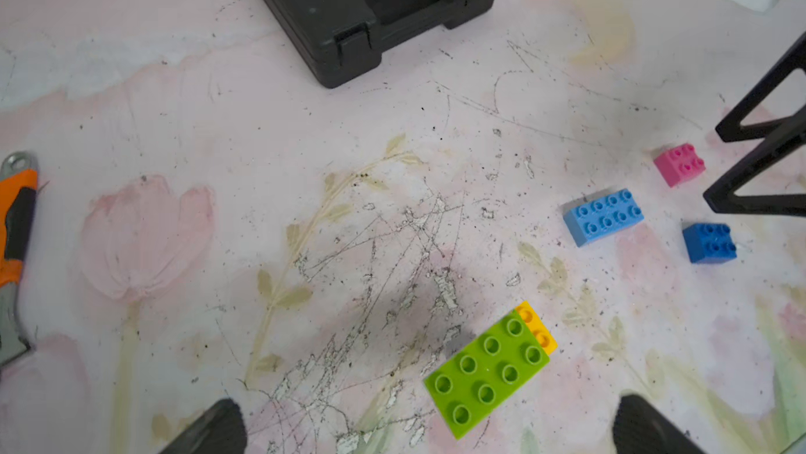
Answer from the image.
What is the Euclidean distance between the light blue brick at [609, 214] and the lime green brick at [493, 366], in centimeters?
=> Estimated: 21.5 centimeters.
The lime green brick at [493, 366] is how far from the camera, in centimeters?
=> 20.9 centimeters.
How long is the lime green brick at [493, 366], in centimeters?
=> Around 6.3 centimeters, longest side.
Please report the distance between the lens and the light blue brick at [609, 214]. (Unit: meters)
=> Approximately 0.362 meters.
